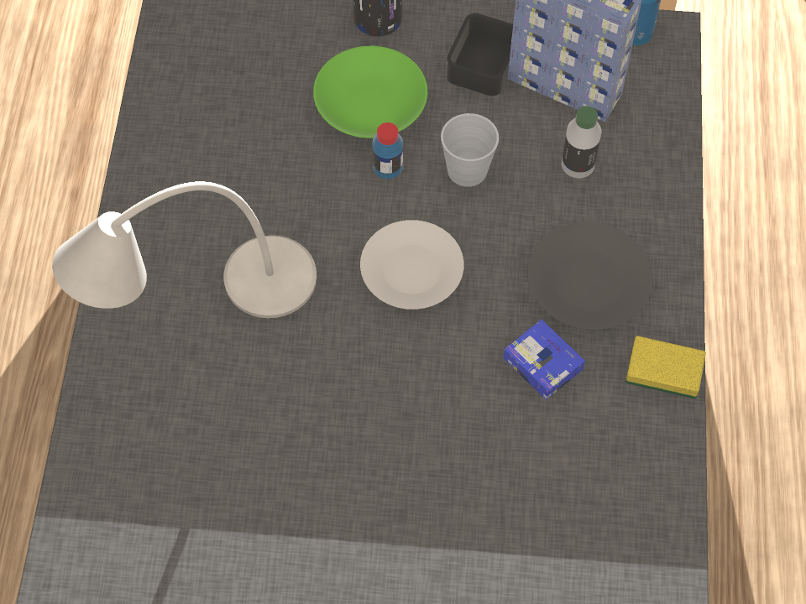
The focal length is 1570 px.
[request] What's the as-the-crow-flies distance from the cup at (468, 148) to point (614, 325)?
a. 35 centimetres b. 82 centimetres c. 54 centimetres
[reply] a
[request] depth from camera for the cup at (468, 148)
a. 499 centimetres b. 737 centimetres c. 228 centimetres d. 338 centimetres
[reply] c
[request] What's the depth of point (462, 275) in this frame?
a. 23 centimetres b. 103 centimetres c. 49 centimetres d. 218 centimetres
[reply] d
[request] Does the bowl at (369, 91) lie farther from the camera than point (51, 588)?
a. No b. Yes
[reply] b
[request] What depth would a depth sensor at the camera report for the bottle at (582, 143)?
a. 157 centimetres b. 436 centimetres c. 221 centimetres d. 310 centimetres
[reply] c
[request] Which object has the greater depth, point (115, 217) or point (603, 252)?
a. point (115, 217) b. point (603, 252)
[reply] b
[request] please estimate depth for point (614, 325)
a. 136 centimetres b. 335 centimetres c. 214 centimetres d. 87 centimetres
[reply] c
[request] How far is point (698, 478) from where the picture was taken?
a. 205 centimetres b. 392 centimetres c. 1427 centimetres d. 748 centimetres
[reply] a
